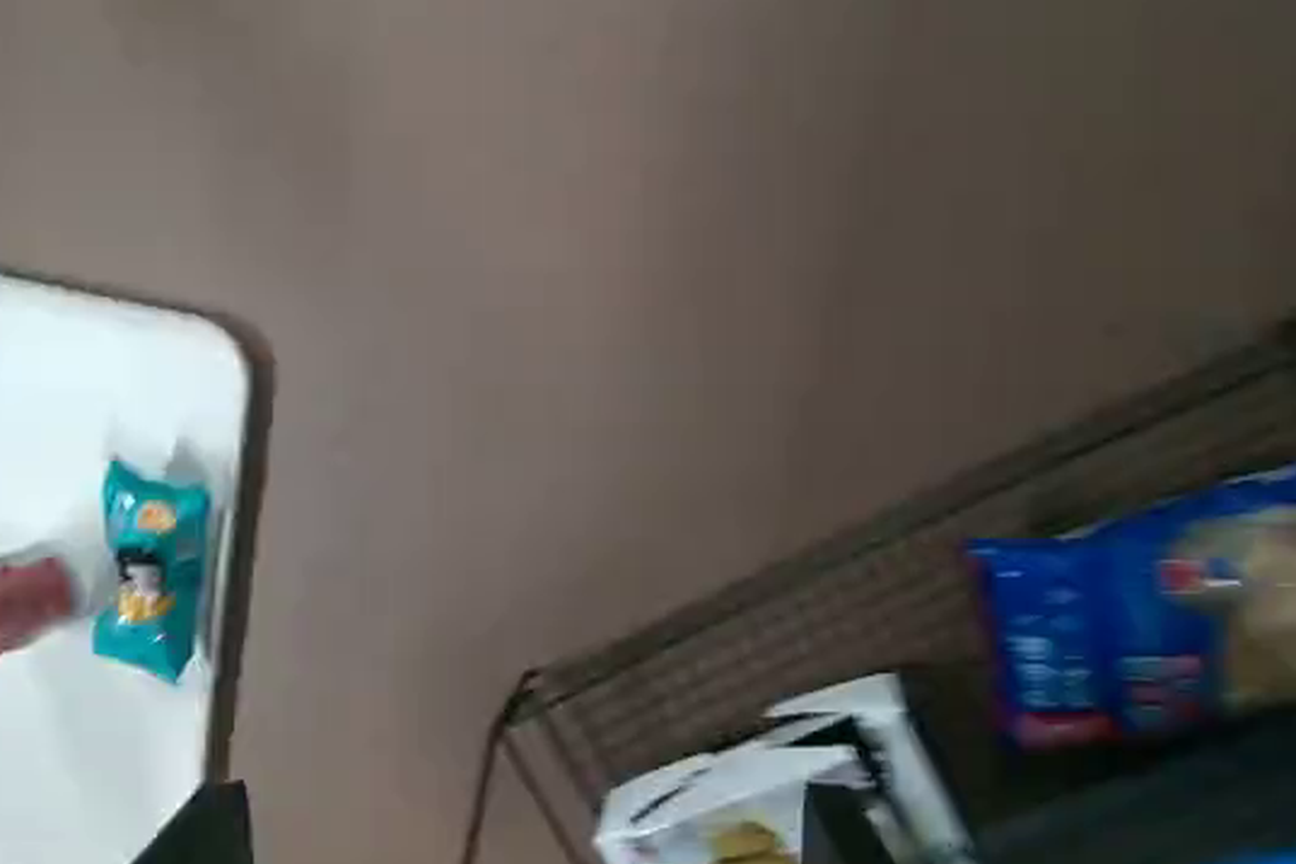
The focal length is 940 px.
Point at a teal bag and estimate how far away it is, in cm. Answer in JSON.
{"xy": [155, 520], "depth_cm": 48.6}
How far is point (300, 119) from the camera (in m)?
0.477
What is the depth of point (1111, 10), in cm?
40.1
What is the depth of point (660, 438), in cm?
46.6
